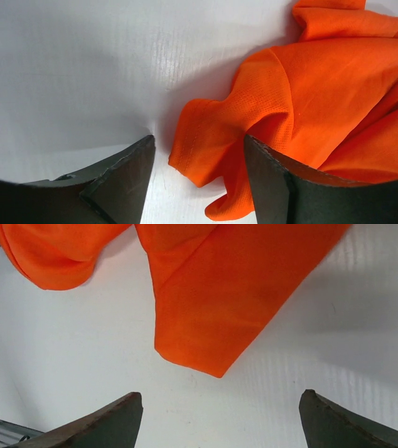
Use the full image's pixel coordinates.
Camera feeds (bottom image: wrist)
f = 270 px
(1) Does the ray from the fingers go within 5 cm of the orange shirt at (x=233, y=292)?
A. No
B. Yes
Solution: B
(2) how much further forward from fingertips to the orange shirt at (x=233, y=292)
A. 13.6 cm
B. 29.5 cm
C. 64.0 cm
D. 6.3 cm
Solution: D
